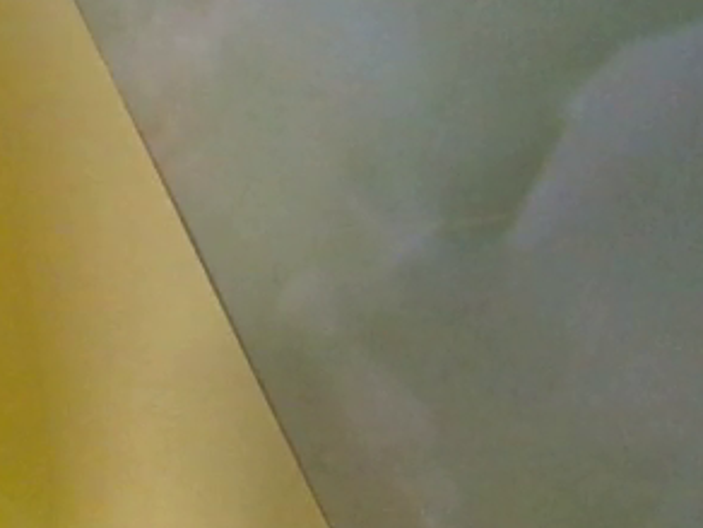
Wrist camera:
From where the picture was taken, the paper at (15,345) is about 3.7 inches away.
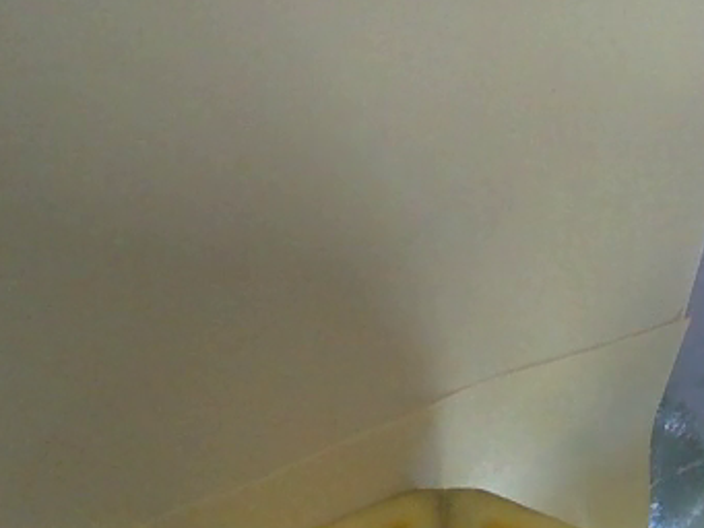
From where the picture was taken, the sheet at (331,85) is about 2.5 inches away.
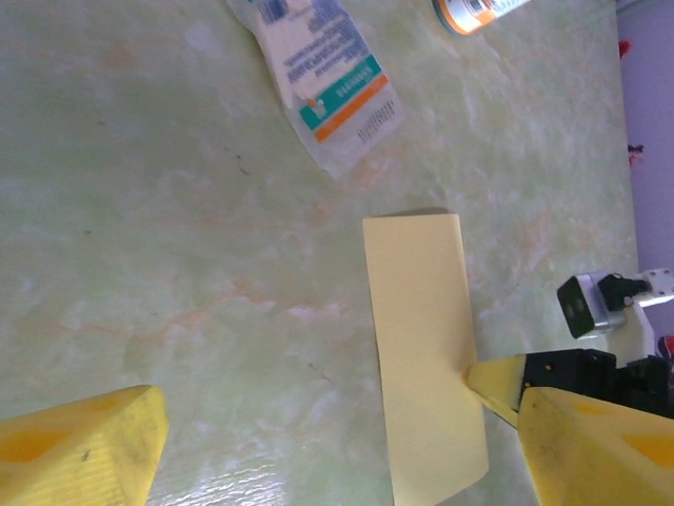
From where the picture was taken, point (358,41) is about 10.6 inches away.
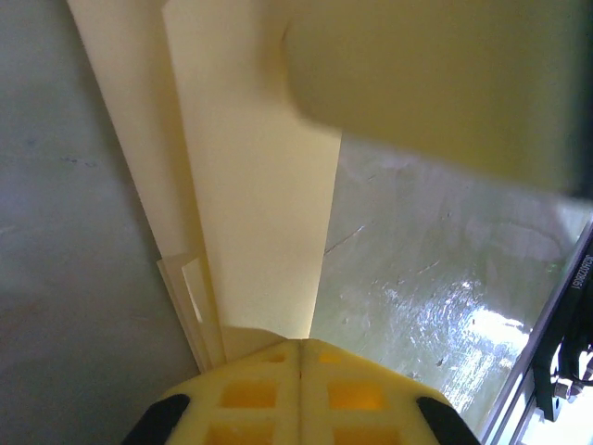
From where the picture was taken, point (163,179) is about 2.7 inches away.
